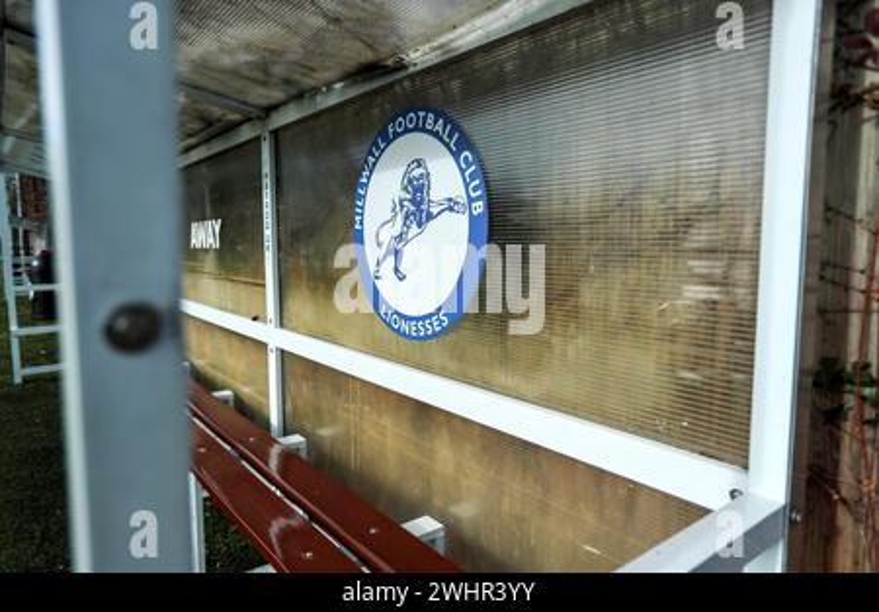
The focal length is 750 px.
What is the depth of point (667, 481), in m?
1.341
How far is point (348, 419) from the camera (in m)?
2.209
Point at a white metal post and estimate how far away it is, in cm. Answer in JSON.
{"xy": [270, 282], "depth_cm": 255.3}
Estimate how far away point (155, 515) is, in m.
0.729
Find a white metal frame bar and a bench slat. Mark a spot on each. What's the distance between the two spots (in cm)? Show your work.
White metal frame bar: pixel (510, 415), depth ~ 161.5 cm
Bench slat: pixel (321, 495), depth ~ 169.2 cm
Difference across the image ~ 45.9 cm
Depth difference = 169.2 - 161.5 = 7.7 cm
Total distance = sqrt(difference across the image**2 + depth difference**2) = sqrt(45.9**2 + 7.7**2) = 46.5 cm
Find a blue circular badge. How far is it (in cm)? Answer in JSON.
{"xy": [420, 223], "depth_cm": 182.3}
